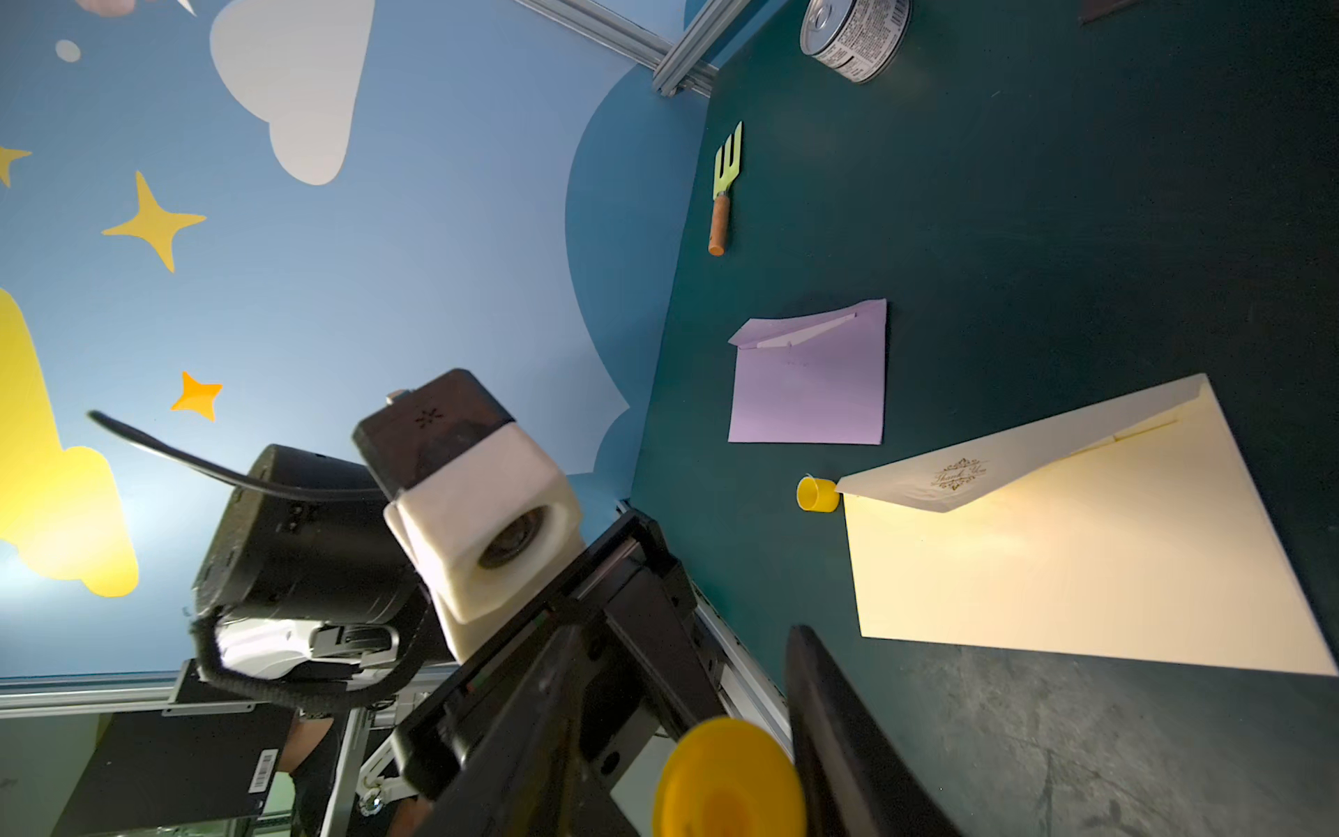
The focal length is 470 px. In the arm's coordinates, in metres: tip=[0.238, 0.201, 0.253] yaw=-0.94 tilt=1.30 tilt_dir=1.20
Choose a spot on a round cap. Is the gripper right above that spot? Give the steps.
Round cap: pixel (817, 493)
Spot straight below the gripper: (1214, 661)
Gap right in the picture ≈ -0.188 m
Gap up in the picture ≈ 0.112 m
Picture right, in the arm's axes = (cos(yaw), sin(yaw)) = (cos(-0.94), sin(-0.94)) = (0.590, -0.808)
Picture up, in the arm's axes = (-sin(yaw), cos(yaw)) = (0.808, 0.590)
Move = gap right × picture right + gap up × picture up = -0.188 × (0.590, -0.808) + 0.112 × (0.808, 0.590) = (-0.020, 0.218) m
Target = tip + move = (0.238, 0.201) + (-0.020, 0.218) = (0.218, 0.419) m
Length of the move = √((-0.020)² + 0.218²) = 0.219 m
Lined up (within 0.02 m)? 0.219 ≥ 0.02, so no
